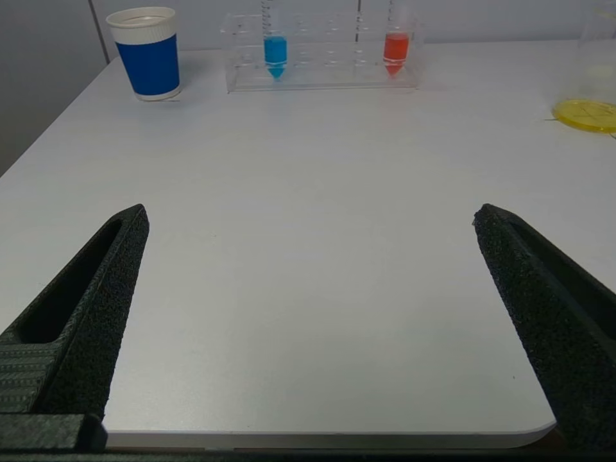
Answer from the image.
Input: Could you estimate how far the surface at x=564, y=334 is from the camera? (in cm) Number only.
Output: 8.5
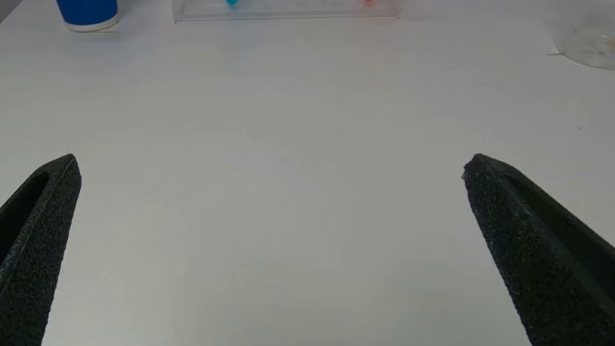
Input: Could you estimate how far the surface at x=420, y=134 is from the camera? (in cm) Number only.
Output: 37.3
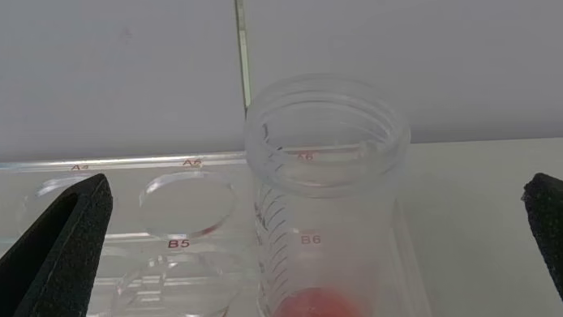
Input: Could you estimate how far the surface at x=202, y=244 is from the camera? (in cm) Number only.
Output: 24.2
